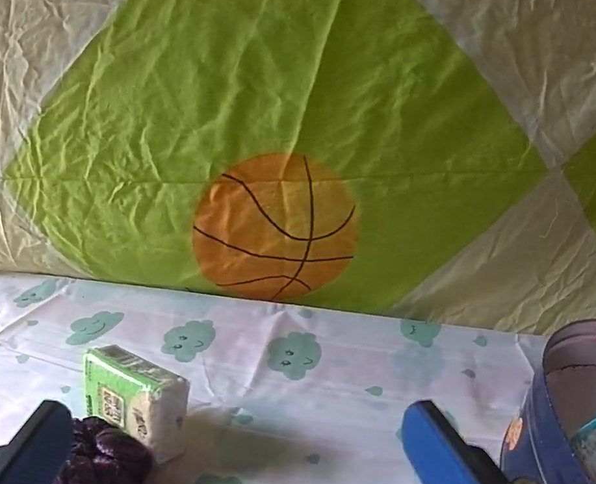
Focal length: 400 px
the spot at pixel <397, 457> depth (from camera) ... 0.212m
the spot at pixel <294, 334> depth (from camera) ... 0.347m
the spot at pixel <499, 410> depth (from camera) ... 0.253m
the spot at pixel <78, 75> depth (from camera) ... 0.309m
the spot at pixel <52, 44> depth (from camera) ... 0.300m
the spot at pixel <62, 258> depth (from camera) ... 0.390m
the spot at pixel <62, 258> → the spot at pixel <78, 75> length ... 0.207m
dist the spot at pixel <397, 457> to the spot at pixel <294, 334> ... 0.158m
